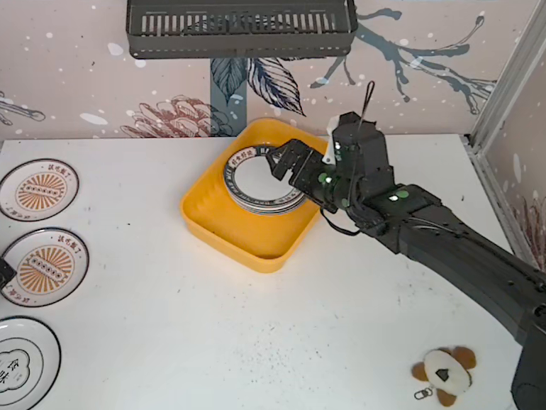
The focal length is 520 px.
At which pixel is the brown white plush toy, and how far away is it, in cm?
(447, 371), 84.4 cm
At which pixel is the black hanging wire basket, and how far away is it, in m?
(163, 20), 0.951 m
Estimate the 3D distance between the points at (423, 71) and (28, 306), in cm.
94.9
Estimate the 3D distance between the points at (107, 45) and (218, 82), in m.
0.254
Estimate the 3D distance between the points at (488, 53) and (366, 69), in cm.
25.0
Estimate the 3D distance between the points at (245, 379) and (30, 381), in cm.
36.3
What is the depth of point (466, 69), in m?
1.119
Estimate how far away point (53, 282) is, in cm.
99.0
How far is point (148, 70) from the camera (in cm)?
112.8
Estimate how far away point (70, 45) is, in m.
1.079
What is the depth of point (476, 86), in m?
1.163
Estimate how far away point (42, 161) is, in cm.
117.5
